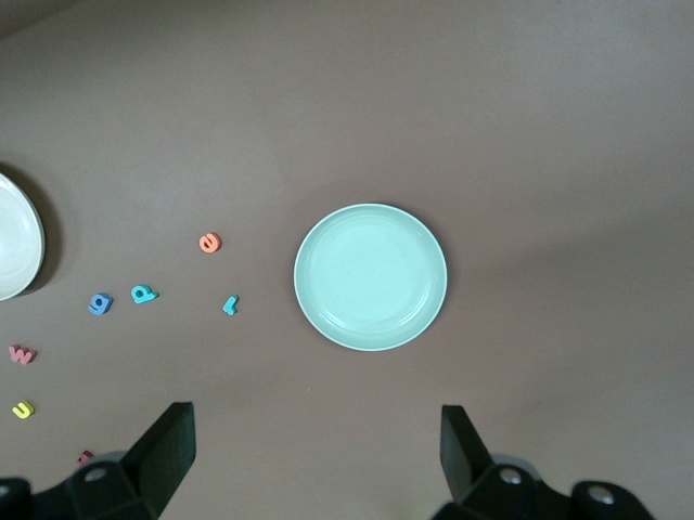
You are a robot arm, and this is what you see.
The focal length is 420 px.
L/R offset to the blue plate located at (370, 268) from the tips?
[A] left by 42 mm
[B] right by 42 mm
B
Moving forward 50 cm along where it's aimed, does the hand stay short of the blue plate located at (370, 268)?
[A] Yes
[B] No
B
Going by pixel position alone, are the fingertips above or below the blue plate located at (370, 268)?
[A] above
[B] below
B
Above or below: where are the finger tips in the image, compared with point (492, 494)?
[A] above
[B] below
A
